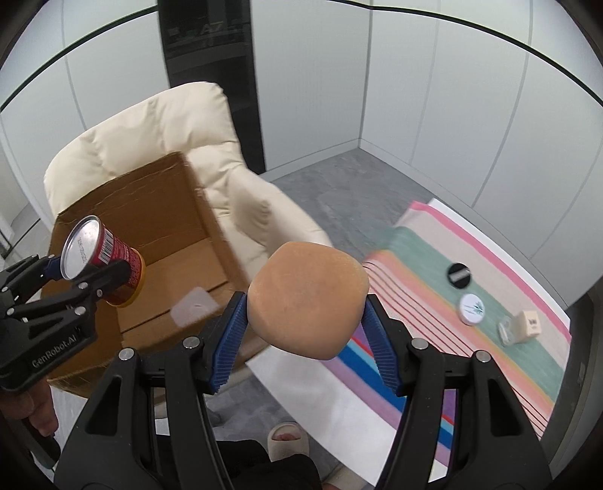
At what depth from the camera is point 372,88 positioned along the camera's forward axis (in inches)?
46.81

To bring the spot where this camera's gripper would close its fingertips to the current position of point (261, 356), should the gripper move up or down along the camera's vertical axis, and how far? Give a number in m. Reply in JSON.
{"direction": "down", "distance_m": 0.131}

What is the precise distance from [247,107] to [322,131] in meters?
0.520

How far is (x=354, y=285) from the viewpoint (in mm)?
110

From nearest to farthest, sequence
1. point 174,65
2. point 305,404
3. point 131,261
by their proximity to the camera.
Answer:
point 131,261 < point 305,404 < point 174,65

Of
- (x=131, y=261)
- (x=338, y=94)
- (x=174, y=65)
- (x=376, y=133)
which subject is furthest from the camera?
(x=376, y=133)

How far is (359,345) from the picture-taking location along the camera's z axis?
11.86 inches

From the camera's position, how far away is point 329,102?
116.7 cm

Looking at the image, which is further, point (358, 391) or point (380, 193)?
point (380, 193)

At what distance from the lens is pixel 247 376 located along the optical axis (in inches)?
13.38

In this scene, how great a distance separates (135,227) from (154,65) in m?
0.674

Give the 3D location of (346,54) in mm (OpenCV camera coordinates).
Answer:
(246, -1026, 979)

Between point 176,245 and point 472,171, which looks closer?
point 176,245

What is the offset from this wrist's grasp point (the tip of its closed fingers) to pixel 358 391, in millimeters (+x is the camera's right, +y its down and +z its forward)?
(74, 171, 129)

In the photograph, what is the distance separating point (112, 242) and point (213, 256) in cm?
31.9

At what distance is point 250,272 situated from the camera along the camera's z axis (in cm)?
44.3

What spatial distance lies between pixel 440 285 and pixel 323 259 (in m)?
0.343

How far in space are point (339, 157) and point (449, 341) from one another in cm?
137.8

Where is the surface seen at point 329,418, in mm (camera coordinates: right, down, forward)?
(36, 238, 235)

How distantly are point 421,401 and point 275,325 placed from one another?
7.1cm

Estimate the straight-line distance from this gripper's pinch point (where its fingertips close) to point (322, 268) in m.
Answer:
0.027

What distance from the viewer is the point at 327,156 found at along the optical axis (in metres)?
1.448

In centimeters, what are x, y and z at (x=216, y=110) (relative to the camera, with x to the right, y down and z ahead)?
(-19.7, -29.1, 44.5)

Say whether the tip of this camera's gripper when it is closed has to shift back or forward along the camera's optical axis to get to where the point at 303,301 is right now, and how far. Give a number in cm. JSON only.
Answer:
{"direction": "back", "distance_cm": 2.4}

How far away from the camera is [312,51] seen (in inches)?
34.48

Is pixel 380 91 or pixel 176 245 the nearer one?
pixel 176 245

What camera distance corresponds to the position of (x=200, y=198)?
28.9 cm
